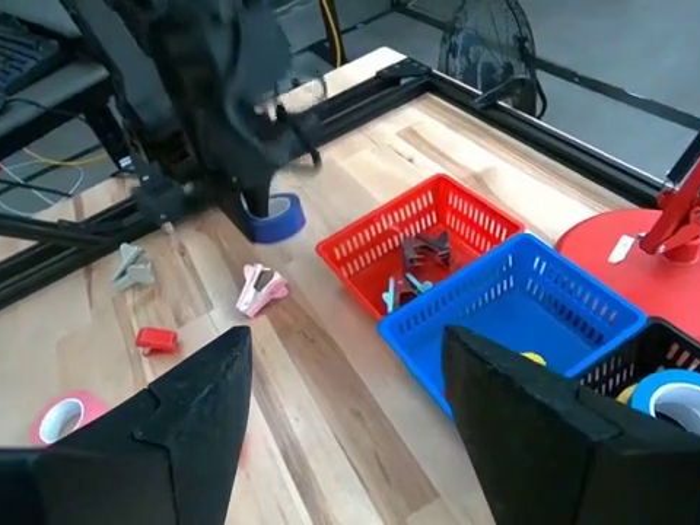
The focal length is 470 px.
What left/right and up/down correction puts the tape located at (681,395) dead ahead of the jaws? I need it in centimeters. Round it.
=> right 22 centimeters and down 12 centimeters
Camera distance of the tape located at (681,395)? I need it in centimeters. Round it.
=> approx. 29 centimeters
